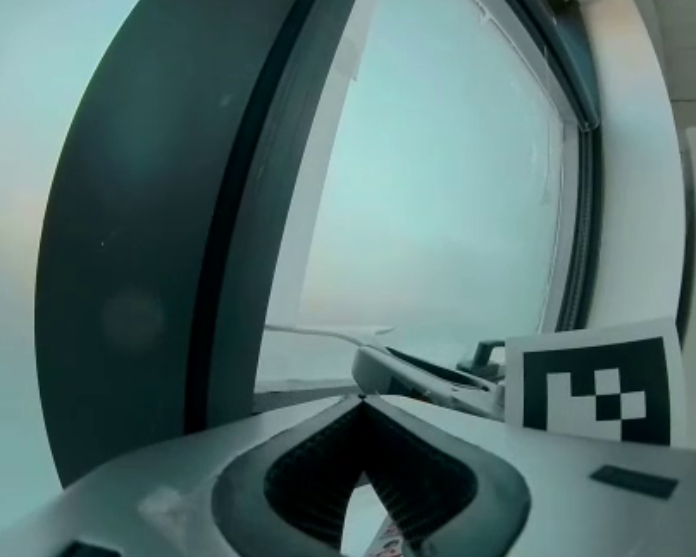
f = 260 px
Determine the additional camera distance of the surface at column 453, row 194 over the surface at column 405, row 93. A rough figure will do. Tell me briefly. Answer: 0.07 m more distance.
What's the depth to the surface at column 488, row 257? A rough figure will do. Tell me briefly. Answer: Around 0.44 m.
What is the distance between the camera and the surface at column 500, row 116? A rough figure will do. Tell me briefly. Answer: Around 0.41 m.
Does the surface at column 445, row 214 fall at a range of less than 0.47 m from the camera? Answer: yep
